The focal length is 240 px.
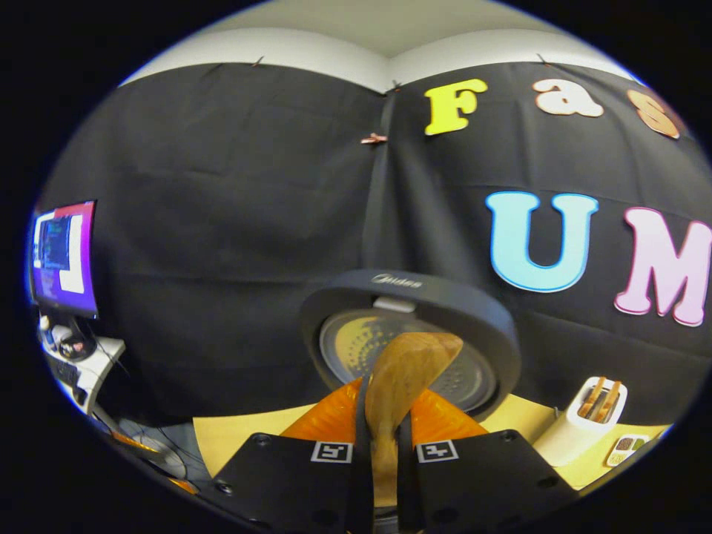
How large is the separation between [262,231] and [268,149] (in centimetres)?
41.8

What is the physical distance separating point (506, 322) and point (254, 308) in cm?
99.1

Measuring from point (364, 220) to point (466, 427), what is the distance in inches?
39.45

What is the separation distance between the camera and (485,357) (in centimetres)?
14.9

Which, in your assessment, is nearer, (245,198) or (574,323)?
(574,323)

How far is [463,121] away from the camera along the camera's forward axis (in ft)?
2.092

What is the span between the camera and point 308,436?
0.235 feet

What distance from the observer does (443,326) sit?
0.154 m

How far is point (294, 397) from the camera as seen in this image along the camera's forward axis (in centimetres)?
109.7

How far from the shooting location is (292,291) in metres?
1.050

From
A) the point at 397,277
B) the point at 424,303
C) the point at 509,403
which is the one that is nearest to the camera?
the point at 424,303

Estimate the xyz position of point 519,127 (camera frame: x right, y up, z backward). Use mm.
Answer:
(500, 520, -492)

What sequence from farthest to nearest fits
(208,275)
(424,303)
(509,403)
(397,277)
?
(208,275) > (509,403) > (397,277) > (424,303)

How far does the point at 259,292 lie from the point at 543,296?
1061 millimetres

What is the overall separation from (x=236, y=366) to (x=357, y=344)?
0.959 metres

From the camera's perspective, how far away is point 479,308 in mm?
145

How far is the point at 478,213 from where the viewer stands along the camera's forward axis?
669mm

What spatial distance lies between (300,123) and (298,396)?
5.217 ft

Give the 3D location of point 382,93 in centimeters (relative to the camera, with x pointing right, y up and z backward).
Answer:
(11.3, 116.5, -103.3)

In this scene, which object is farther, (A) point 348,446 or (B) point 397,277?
(B) point 397,277

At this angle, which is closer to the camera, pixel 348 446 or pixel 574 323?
pixel 348 446

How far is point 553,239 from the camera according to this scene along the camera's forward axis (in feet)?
1.611

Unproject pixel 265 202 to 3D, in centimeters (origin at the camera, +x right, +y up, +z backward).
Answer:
(-38.7, 30.7, -91.7)
